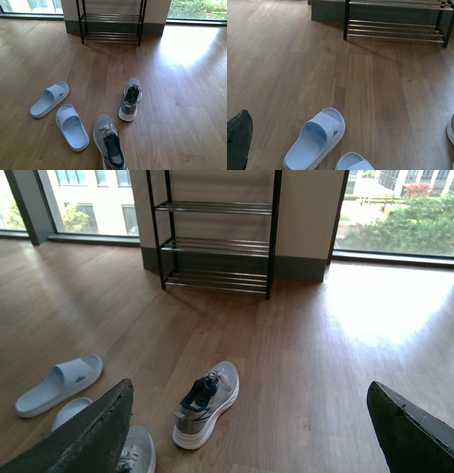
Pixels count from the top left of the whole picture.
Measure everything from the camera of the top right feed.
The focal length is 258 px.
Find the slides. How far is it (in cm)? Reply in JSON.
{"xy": [314, 140], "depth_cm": 67.5}
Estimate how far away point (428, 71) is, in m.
0.982
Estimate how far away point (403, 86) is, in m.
0.908
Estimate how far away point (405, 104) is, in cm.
82.8
